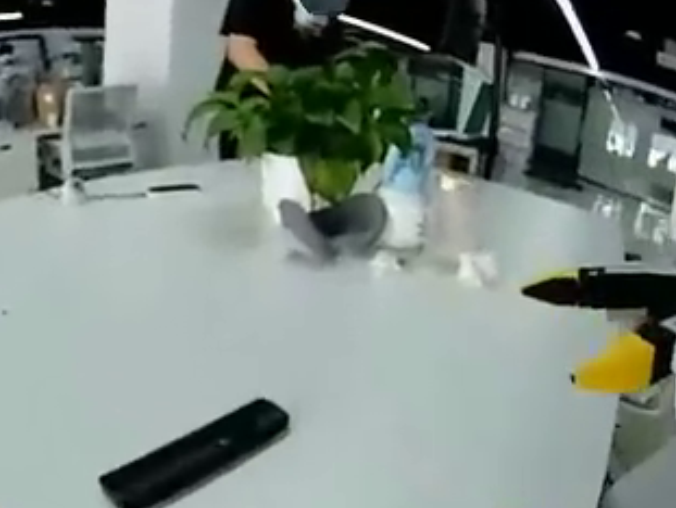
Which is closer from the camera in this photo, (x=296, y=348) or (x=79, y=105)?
(x=296, y=348)

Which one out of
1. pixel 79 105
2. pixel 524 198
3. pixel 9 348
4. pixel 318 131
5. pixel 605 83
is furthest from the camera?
pixel 605 83

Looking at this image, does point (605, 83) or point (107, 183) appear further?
point (605, 83)

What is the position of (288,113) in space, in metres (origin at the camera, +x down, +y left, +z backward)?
(-0.218, 0.071, -0.689)

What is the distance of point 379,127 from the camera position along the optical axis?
697 mm

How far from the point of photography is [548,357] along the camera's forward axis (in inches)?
19.68

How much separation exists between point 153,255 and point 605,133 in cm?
603.6

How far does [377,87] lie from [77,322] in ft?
1.84

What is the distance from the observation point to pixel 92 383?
0.35 metres

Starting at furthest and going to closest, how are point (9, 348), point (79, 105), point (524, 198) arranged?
point (79, 105)
point (524, 198)
point (9, 348)

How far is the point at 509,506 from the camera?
28.8 centimetres

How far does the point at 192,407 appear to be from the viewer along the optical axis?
0.34 m

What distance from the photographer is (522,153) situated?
5837 millimetres

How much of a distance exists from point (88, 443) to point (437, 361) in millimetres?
340

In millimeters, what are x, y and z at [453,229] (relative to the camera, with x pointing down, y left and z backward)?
(-39, -175, -683)

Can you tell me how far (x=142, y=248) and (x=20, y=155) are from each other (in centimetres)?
210.6

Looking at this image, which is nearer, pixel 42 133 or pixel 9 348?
pixel 9 348

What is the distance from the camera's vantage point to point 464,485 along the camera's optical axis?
306 millimetres

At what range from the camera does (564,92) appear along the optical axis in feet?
17.34

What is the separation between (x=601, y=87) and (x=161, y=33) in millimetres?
5137

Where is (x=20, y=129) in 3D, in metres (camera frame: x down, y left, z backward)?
(-0.794, 1.816, -2.169)

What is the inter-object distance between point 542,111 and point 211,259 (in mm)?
6049

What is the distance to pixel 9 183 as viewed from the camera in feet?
6.75
